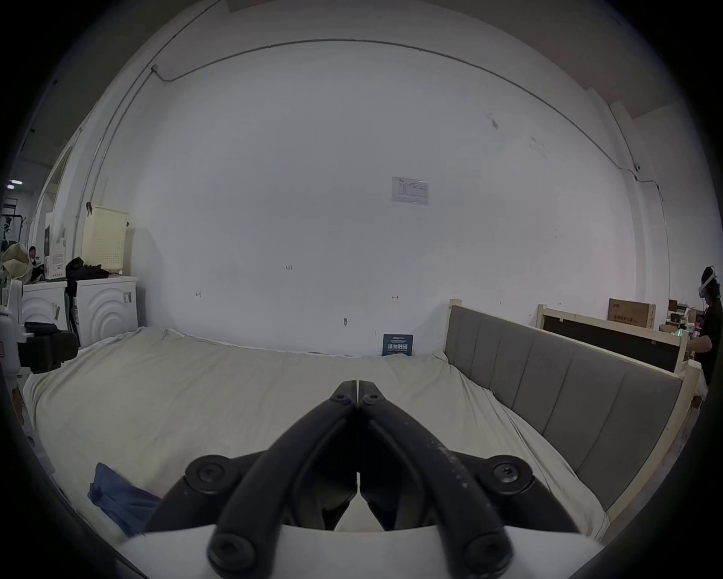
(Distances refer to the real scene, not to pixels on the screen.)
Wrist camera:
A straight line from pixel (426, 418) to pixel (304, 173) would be 133.9 cm long.
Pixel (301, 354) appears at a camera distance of 107.3 cm.
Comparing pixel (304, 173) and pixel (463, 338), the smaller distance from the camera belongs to pixel (463, 338).
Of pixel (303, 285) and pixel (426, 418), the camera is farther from pixel (303, 285).
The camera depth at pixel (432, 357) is 111.1 cm.
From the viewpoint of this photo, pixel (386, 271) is 118.9 cm away.
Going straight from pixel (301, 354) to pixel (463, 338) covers 82.6 cm.
